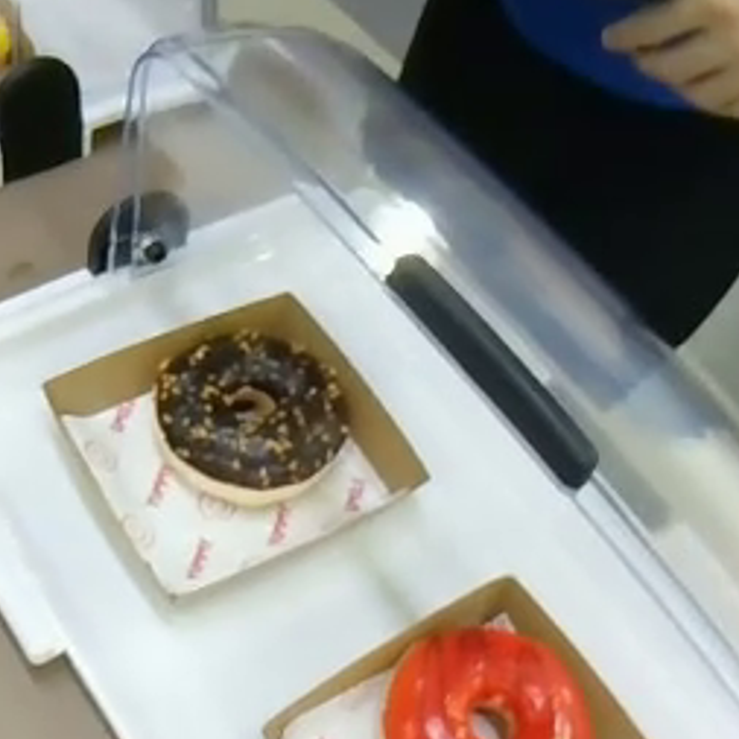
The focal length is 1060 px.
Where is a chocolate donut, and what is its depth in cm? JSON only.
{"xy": [249, 410], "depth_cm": 50.3}
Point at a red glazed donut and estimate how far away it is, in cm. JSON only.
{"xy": [483, 711], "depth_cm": 44.3}
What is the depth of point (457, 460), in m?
0.531
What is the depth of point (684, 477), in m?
0.307
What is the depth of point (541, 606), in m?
0.457
